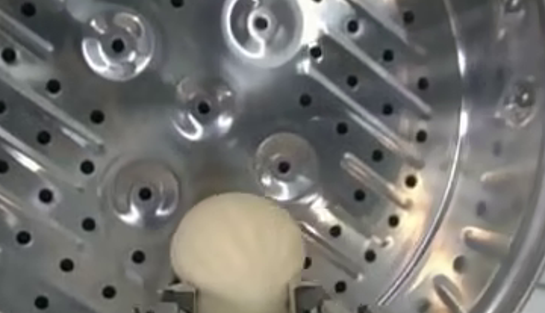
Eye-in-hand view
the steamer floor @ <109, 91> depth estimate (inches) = 9.4
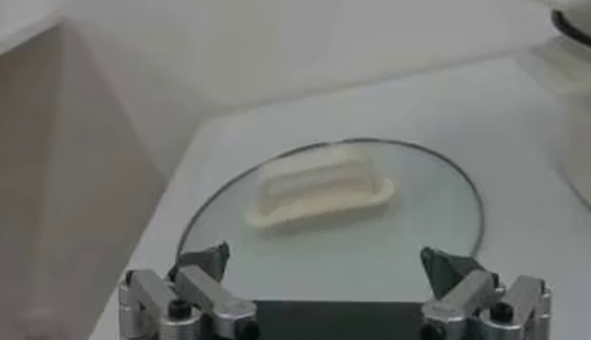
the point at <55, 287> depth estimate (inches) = 37.1
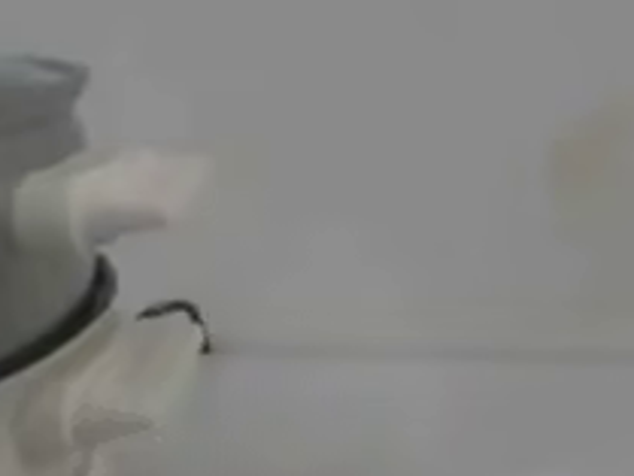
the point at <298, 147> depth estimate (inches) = 25.0
